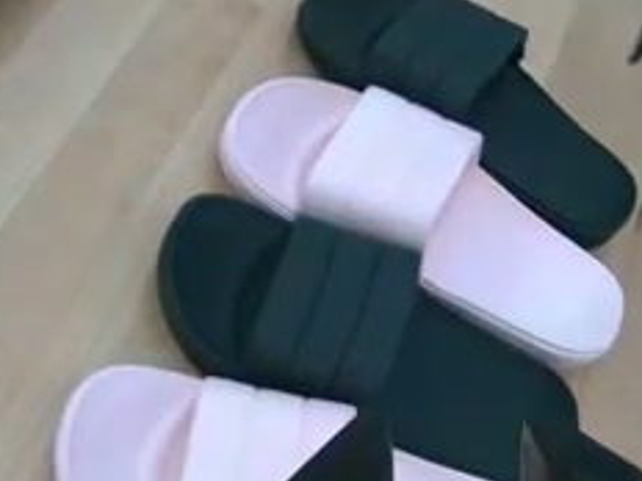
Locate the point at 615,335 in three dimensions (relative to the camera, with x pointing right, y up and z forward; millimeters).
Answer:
(171, -55, 505)

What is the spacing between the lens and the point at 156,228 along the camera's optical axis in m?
0.471

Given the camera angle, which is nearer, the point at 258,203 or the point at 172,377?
the point at 172,377

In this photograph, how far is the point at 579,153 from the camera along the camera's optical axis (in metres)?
0.568

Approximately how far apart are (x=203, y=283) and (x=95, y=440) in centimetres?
9.2

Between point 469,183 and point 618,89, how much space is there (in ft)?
0.637

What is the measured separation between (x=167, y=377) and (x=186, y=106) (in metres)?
0.163

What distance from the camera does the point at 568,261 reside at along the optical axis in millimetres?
525

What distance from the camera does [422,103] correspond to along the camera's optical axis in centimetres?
52.1

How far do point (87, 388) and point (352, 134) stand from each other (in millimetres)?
189

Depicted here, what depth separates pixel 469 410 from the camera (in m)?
0.459

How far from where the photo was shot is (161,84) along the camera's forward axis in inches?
20.06

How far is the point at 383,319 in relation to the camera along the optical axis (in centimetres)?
42.7

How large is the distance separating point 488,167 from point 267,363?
0.202m

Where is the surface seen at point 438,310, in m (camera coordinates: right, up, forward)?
(0.064, -0.038, 0.481)

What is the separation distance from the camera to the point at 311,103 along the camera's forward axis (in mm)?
516

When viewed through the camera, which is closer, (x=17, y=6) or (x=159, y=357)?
(x=159, y=357)

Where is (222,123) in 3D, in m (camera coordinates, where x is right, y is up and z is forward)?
(-0.054, 0.065, 0.513)

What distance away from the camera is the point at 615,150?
0.617 m

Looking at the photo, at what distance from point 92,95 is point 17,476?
0.669 feet
